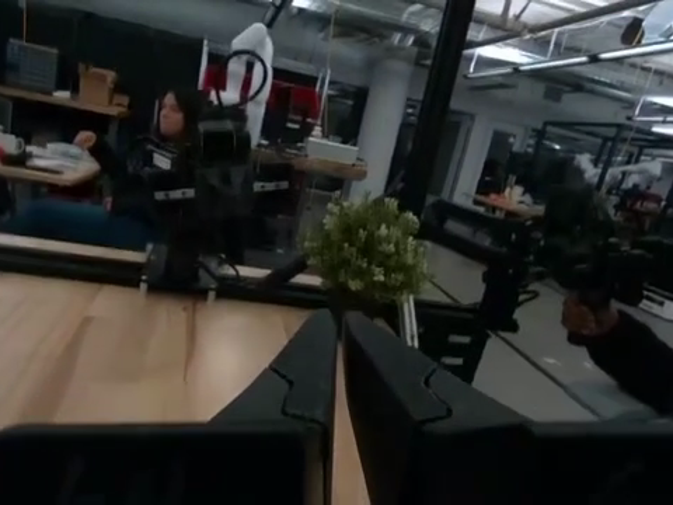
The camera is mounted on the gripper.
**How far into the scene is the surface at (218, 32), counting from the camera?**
4.312m

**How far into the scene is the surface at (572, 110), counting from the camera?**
5.031m

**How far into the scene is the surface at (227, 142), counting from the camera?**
0.574m

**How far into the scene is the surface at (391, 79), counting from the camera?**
4.925m

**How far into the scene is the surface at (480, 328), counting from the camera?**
0.897m

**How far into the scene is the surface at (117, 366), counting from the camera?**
0.487m

